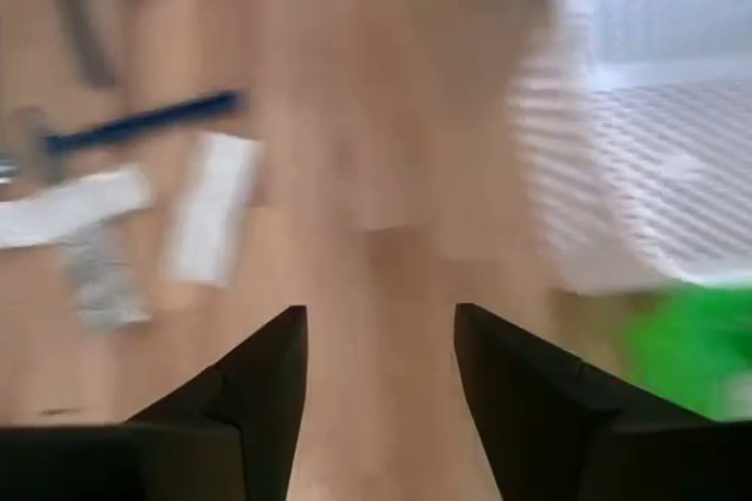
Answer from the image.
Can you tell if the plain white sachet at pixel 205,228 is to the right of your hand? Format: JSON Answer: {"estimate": false}
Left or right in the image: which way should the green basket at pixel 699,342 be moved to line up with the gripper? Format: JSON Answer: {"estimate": "left"}
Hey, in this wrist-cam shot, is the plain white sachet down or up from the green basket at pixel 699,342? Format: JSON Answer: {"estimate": "up"}
